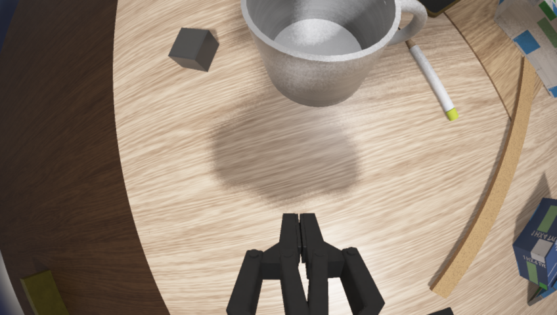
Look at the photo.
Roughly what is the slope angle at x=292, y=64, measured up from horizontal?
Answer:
roughly 90°
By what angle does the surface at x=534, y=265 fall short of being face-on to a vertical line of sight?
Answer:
roughly 90°
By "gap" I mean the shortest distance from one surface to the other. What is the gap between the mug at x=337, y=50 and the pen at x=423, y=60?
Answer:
roughly 0.8 in
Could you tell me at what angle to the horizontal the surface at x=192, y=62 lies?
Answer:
roughly 90°
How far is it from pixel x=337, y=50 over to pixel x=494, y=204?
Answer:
roughly 8.1 in
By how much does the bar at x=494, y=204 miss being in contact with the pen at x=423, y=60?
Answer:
roughly 2.8 in
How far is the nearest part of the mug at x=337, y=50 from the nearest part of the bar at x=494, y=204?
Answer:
roughly 5.8 in
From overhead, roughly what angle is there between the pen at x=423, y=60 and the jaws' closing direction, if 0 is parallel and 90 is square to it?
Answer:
roughly 62°
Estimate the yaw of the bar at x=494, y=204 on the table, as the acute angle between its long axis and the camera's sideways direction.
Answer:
roughly 57°
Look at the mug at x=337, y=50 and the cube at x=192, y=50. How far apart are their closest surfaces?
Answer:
roughly 1.8 in
